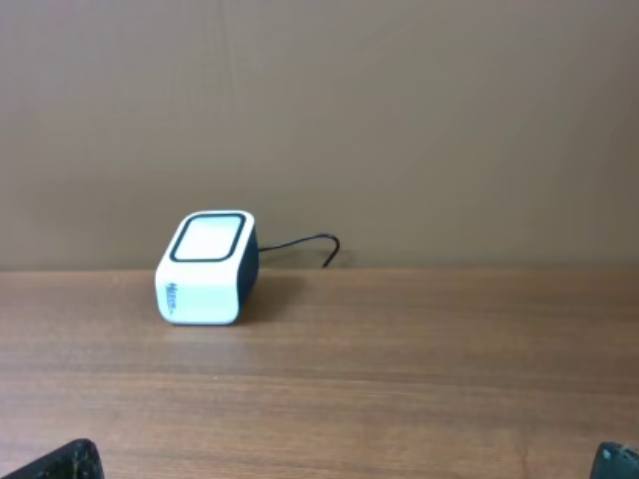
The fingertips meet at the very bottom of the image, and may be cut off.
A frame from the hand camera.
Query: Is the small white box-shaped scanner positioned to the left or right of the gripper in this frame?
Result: Left
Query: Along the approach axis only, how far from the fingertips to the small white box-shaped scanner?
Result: 39.6 cm
